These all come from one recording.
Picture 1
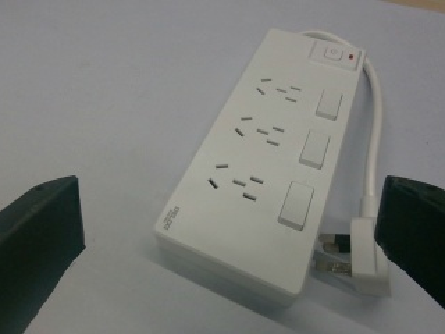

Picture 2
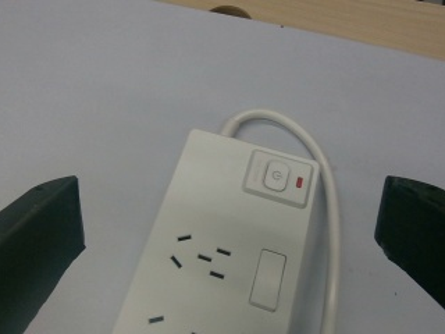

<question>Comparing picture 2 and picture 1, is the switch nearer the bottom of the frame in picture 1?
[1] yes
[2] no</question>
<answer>2</answer>
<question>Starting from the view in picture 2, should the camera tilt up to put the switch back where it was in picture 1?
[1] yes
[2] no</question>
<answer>2</answer>
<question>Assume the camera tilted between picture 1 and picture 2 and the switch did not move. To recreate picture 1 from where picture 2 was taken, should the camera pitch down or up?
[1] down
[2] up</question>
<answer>1</answer>
